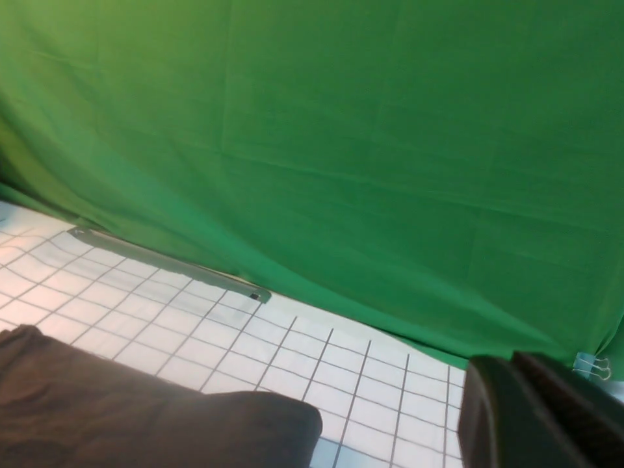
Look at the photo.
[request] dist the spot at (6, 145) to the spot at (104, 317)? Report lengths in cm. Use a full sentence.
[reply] The vector from the spot at (6, 145) to the spot at (104, 317) has a length of 36 cm.
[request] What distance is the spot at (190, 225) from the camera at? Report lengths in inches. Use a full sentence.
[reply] The estimated depth of the spot at (190, 225) from the camera is 30 in.
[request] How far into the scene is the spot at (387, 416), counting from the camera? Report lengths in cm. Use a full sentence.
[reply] The camera is separated from the spot at (387, 416) by 61 cm.
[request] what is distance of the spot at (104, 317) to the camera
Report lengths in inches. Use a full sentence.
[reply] In camera coordinates, the spot at (104, 317) has a depth of 26 in.
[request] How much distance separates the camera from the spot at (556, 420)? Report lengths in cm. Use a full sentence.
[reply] Along the camera's viewing axis, the spot at (556, 420) is 9 cm out.
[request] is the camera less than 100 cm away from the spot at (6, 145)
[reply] Yes.
